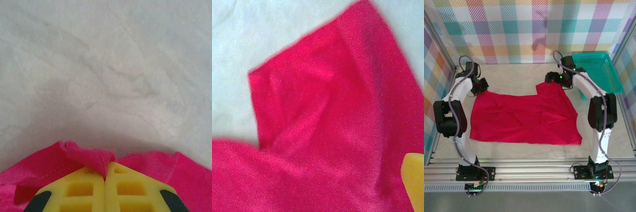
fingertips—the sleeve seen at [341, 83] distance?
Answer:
I'd put it at 5 inches.
